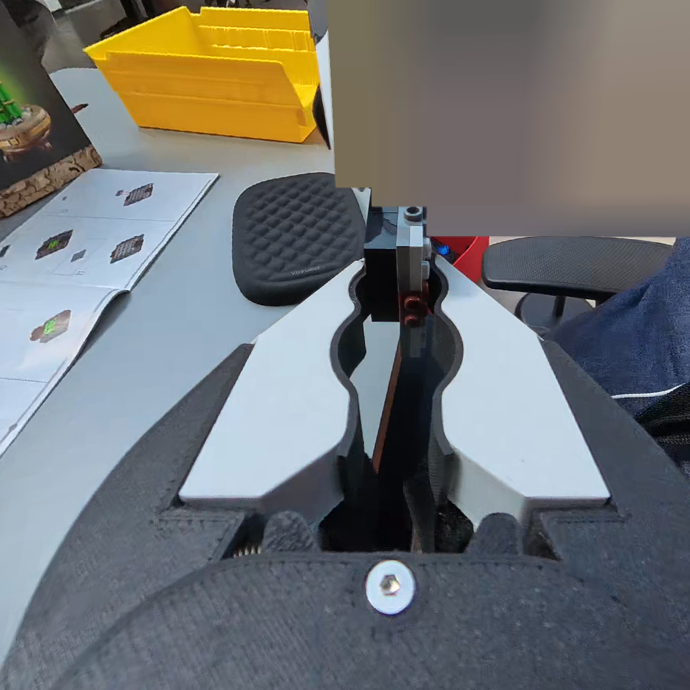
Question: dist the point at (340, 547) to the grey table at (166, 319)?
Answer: 23.7 cm

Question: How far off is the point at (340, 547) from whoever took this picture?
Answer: 24.7 cm

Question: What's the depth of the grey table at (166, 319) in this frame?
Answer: 37.5 cm

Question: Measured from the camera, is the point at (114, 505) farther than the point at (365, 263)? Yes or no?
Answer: No

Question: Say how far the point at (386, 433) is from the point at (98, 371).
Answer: 22.6 cm

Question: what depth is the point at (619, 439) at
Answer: 6.8 cm

